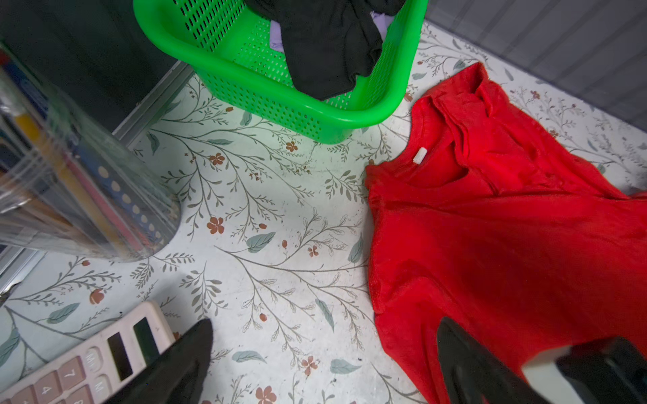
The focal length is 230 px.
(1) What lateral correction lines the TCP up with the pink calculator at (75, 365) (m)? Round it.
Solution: 0.19 m to the left, approximately.
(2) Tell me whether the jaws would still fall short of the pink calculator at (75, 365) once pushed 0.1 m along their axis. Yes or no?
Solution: no
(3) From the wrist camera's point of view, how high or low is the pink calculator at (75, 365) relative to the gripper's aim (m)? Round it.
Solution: Moving 0.10 m down aligns it.
